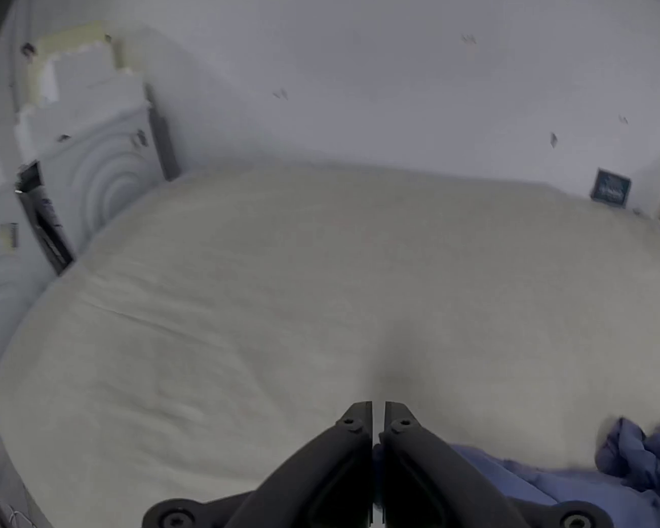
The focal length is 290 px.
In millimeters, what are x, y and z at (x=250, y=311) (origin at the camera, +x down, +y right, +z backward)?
(75, -130, -452)

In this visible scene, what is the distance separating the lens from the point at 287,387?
1.132 ft

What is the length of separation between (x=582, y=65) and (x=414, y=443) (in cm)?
114.0

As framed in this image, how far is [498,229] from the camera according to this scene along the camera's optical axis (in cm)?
58.5

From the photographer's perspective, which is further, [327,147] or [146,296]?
[327,147]

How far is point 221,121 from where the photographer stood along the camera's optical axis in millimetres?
1081

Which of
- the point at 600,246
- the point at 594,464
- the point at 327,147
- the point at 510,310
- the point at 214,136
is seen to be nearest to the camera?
the point at 594,464

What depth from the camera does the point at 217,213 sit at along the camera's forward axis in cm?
73.9

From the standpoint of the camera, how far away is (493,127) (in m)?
0.785

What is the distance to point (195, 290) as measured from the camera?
0.504m

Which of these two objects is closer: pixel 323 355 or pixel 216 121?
pixel 323 355

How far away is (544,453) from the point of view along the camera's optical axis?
0.721 ft

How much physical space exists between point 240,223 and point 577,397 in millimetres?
744

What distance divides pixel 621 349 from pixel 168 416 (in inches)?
27.73

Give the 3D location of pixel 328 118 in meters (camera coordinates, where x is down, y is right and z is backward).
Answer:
(-0.525, -0.021, -0.957)

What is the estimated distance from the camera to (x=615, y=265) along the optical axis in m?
0.443

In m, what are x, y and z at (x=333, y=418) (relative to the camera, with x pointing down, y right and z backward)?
(0.181, -0.001, -0.306)

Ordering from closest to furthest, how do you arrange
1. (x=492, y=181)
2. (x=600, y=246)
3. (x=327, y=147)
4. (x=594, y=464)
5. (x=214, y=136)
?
(x=594, y=464)
(x=600, y=246)
(x=492, y=181)
(x=327, y=147)
(x=214, y=136)

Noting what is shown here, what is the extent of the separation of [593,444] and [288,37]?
50.64 inches

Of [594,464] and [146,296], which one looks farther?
[146,296]

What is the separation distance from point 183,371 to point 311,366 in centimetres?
19.4

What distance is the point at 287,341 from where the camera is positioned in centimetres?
40.1

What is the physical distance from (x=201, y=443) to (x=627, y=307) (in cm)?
76.0
